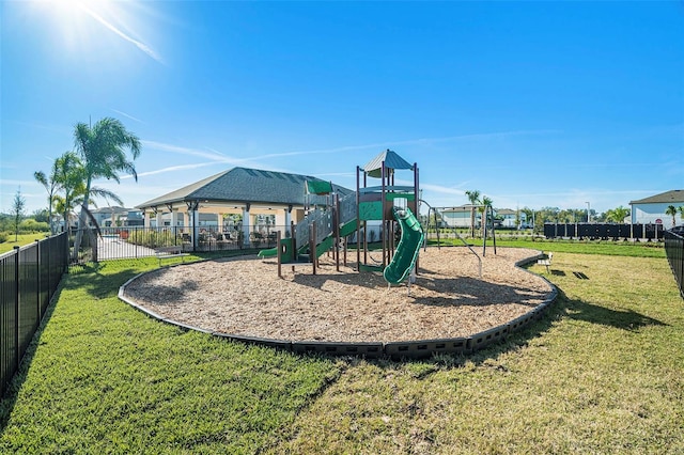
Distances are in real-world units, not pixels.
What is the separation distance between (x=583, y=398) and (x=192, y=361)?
176 inches

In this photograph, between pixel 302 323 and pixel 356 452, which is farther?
pixel 302 323

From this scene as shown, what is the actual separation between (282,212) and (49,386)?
77.0 ft

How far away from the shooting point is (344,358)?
426cm

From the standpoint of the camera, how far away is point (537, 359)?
4.32 meters

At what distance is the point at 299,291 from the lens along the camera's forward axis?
27.6ft

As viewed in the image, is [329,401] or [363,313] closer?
[329,401]

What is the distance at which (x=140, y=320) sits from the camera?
5.78m

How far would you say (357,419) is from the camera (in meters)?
3.02

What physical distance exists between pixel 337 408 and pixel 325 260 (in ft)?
38.9

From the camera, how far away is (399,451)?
2629mm

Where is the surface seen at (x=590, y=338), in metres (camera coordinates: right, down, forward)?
(3.92, 1.74, 5.07)

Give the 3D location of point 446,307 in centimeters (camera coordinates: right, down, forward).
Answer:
(220, 168, 678)

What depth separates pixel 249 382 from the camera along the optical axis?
11.7ft

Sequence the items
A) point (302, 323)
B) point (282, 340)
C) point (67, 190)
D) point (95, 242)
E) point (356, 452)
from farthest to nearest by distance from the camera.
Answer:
point (67, 190)
point (95, 242)
point (302, 323)
point (282, 340)
point (356, 452)

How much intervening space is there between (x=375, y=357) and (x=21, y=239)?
44168mm

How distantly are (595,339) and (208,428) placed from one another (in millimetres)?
5581

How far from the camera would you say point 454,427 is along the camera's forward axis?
292 centimetres

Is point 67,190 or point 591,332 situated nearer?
point 591,332

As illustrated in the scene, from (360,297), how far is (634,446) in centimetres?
533

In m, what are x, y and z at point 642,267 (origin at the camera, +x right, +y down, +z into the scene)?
(11.64, 1.55, 12.44)

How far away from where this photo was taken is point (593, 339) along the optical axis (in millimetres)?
5016

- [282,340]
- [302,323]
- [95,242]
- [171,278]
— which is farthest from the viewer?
[95,242]
